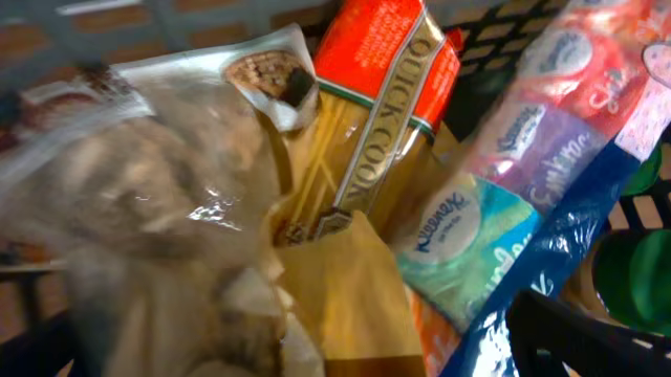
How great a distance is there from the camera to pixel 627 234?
8.89 inches

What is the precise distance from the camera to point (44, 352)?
0.065 metres

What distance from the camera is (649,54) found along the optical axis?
0.522 ft

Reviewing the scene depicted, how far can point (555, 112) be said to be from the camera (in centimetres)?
15.1

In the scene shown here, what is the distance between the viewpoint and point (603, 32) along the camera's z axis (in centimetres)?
16.1

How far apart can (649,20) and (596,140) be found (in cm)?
7.3

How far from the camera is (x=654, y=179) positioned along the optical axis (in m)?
0.243

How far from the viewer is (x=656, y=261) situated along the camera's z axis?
8.22 inches

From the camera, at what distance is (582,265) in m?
0.237

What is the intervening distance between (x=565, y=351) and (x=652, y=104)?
0.483ft

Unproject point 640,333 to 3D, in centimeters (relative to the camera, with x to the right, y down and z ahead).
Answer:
(19.2, 9.1, 21.3)

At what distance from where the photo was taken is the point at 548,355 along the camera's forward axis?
0.082 metres

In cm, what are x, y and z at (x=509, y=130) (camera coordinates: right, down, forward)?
(7.8, -2.7, 15.2)

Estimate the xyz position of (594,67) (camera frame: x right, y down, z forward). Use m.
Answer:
(0.120, -0.057, 0.156)
